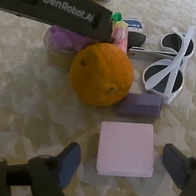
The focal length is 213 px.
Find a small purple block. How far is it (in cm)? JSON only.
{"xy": [141, 105], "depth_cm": 17.7}
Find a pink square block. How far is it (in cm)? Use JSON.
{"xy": [126, 149], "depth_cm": 15.8}
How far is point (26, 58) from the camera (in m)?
0.23
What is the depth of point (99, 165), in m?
0.15
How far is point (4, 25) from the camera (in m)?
0.28
